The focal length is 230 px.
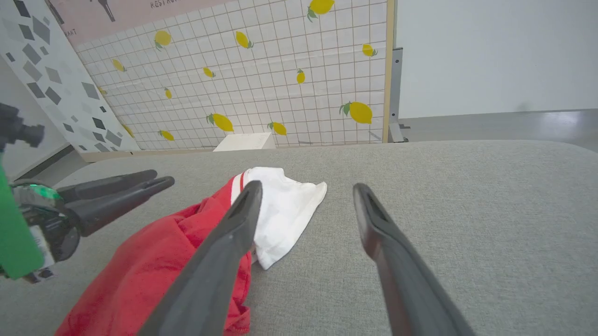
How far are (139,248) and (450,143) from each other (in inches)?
17.57

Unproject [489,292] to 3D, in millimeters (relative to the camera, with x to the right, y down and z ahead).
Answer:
(158, 105, 184)

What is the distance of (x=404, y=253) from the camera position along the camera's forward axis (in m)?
0.072

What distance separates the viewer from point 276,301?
0.207 meters

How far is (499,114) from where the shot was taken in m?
0.933

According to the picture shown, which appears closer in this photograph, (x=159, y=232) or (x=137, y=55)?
(x=159, y=232)

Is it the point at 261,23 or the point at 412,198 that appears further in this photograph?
the point at 261,23

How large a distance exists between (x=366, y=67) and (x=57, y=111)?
5.295ft

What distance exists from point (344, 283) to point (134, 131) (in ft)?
4.468

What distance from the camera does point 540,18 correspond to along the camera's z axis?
708 millimetres

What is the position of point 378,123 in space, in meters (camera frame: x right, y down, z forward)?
(0.305, -0.163, 0.873)

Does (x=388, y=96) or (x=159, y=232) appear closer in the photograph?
(x=159, y=232)

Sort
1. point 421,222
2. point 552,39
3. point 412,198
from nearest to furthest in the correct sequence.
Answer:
1. point 421,222
2. point 412,198
3. point 552,39

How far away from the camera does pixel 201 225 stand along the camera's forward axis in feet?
0.669

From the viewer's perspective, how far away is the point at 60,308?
0.237 meters

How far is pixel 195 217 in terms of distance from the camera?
0.209 metres

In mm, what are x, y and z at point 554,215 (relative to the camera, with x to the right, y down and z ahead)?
(270, 52, 230)

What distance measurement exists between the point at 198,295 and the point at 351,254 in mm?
198

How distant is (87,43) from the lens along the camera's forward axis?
0.923 m

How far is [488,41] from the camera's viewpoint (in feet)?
2.579

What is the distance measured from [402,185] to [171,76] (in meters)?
1.007

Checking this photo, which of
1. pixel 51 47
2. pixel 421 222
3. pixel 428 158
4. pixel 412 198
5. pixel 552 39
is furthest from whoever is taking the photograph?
pixel 51 47

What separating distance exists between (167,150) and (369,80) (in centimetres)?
106.3
